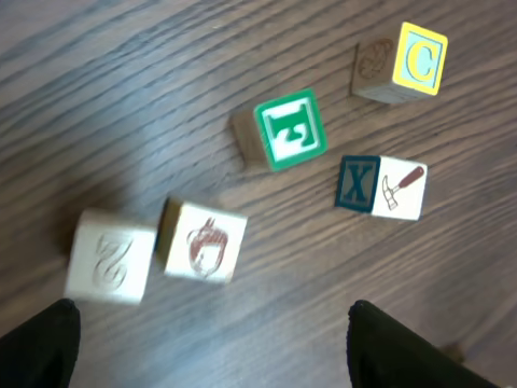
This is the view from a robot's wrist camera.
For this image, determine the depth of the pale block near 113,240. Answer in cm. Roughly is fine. 14 centimetres
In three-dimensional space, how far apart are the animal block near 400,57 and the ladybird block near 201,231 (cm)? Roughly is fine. 13 centimetres
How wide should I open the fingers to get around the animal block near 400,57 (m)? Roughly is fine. 0.04 metres
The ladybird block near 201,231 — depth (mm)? 146 millimetres
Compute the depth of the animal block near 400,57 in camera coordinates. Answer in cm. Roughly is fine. 17 centimetres
